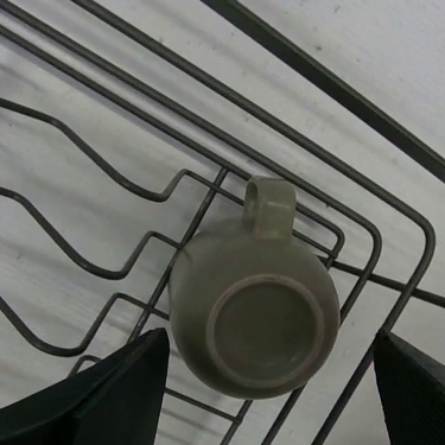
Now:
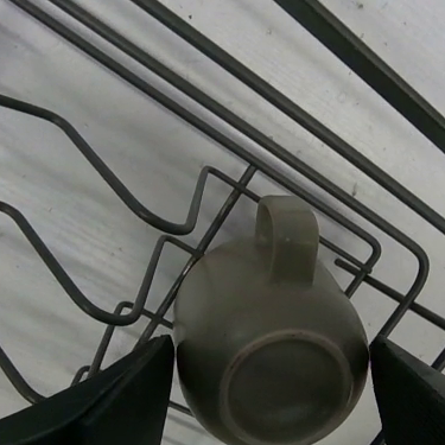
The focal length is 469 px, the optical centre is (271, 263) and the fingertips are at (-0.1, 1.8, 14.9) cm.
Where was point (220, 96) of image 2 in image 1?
[195, 108]
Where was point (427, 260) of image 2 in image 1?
[379, 234]
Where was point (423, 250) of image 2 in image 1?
[374, 226]
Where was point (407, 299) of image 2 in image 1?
[365, 272]
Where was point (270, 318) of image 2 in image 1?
[251, 265]
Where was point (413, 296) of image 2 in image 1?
[370, 268]
